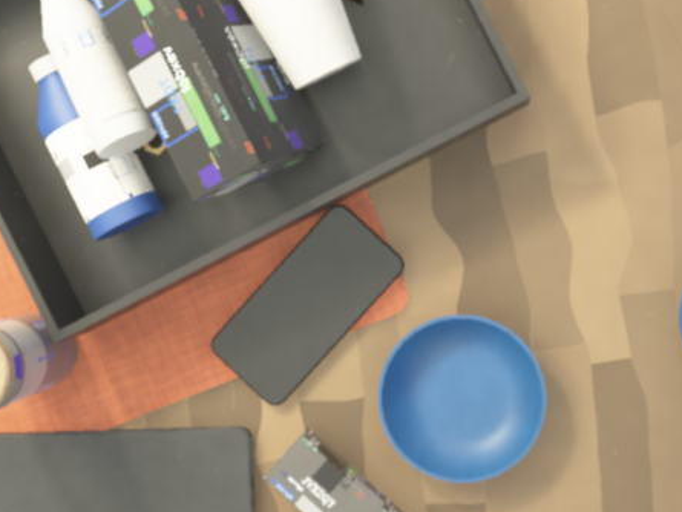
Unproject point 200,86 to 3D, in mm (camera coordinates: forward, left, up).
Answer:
(909, 100, 120)

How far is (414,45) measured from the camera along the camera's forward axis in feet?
3.290

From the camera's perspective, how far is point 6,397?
3.027 feet

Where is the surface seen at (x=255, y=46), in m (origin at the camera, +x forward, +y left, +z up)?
(0.965, 0.065, 0.158)

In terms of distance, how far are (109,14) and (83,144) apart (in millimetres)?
107

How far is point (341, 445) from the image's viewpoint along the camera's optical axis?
3.372ft

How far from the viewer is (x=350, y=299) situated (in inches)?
39.84

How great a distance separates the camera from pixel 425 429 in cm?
101.2

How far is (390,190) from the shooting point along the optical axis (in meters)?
1.015

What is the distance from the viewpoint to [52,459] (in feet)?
3.429

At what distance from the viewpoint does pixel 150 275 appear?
1.036 metres

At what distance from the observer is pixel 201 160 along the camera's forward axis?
0.921 metres

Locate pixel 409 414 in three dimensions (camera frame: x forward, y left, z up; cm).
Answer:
(101.1, -5.5, -12.5)
